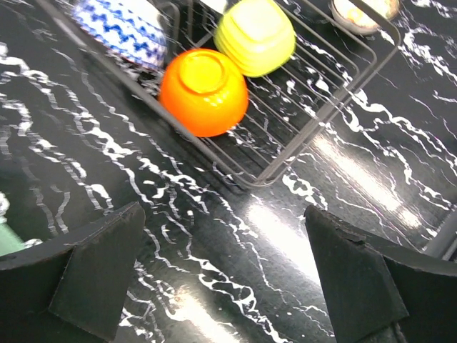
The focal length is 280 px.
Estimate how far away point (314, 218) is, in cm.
13.8
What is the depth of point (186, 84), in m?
0.316
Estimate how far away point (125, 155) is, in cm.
37.5
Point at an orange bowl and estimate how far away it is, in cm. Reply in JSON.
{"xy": [203, 89], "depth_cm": 31.7}
